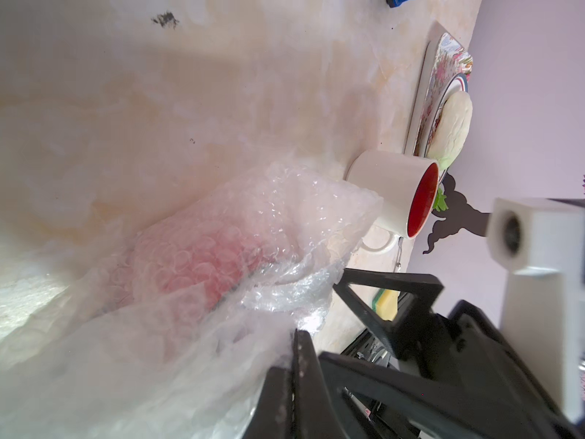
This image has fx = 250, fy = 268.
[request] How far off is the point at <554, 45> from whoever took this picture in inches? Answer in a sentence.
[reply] In camera coordinates, the point at <554, 45> has a depth of 18.0 in.
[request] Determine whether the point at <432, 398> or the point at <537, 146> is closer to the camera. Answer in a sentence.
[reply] Between the point at <432, 398> and the point at <537, 146>, the one closer to the camera is the point at <432, 398>.
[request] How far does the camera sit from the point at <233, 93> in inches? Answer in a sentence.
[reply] Relative to the camera, the point at <233, 93> sits at a depth of 6.4 in.
